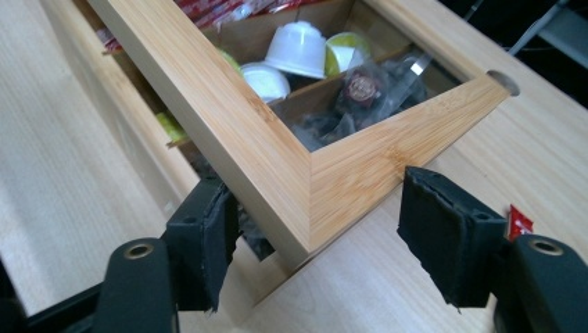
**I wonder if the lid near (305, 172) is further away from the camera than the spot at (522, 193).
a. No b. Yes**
a

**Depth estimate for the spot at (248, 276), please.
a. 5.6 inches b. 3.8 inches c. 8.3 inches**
b

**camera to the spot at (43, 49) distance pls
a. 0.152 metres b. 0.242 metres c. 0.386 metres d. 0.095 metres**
b

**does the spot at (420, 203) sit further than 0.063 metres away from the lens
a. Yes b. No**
a

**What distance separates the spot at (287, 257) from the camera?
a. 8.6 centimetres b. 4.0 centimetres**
a

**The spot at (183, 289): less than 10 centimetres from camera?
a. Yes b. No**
a

